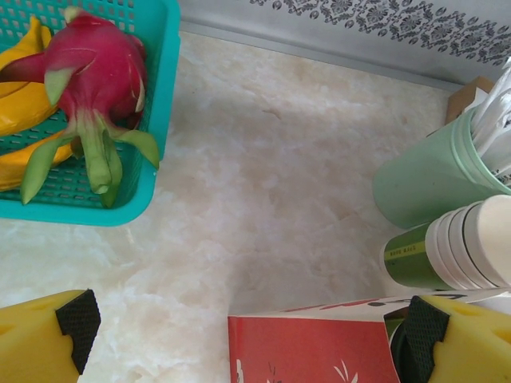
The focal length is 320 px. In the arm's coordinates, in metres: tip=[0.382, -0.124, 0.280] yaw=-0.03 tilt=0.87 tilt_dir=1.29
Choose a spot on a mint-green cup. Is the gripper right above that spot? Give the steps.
Mint-green cup: at (441, 175)
Going straight down, the gripper lands at: (179, 313)
Gap right in the picture ≈ 0.258 m
Gap up in the picture ≈ 0.143 m
Picture right, in the arm's axes = (cos(yaw), sin(yaw)) = (cos(-0.03), sin(-0.03)) = (1.000, -0.030)
Picture up, in the arm's axes = (-sin(yaw), cos(yaw)) = (0.030, 1.000)
Move = gap right · picture right + gap up · picture up = 0.258 · (1.000, -0.030) + 0.143 · (0.030, 1.000) = (0.262, 0.135) m
Target = tip + move = (0.382, -0.124) + (0.262, 0.135) = (0.644, 0.011) m
Distance to move = √(0.262² + 0.135²) = 0.295 m
Lined up (within 0.02 m)? 0.295 ≥ 0.02, so no
